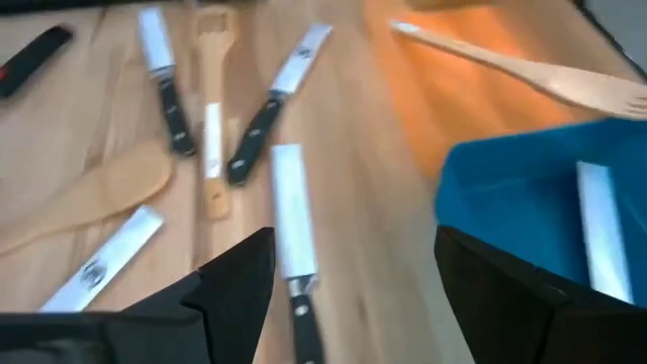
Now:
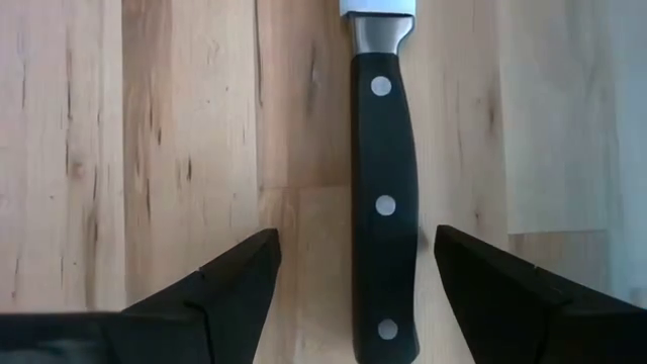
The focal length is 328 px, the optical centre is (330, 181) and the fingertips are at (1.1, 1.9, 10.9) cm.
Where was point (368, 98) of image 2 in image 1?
[297, 316]
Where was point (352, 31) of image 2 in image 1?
[288, 286]
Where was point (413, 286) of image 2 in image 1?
out of view
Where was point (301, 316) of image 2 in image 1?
out of view
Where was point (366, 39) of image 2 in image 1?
[295, 289]
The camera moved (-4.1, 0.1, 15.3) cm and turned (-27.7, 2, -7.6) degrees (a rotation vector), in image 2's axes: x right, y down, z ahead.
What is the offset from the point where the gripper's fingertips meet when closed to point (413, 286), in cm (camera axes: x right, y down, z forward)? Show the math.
Match in image 1: out of view, so can't triangulate
Depth by eye ≈ 9.2 cm
Right of the camera = (x - centre x) * depth / focal length = (413 - 330) * 9.2 / 328 = 2.3 cm
Down from the camera = (y - centre y) * depth / focal length = (286 - 181) * 9.2 / 328 = 2.9 cm
From the fingertips = (right, down, depth) - fingertips = (2.3, 2.9, 9.2) - (1.1, 1.9, 10.9) = (1.2, 1.0, -1.7) cm
Would closing now pinch that exact spot? yes
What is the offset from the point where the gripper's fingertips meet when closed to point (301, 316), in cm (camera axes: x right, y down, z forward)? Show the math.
Match in image 1: out of view, so can't triangulate
Depth by eye ≈ 10.5 cm
Right of the camera = (x - centre x) * depth / focal length = (301 - 330) * 10.5 / 328 = -0.9 cm
Down from the camera = (y - centre y) * depth / focal length = (316 - 181) * 10.5 / 328 = 4.3 cm
From the fingertips = (right, down, depth) - fingertips = (-0.9, 4.3, 10.5) - (1.1, 1.9, 10.9) = (-2.0, 2.4, -0.4) cm
Would closing now pinch that exact spot? no
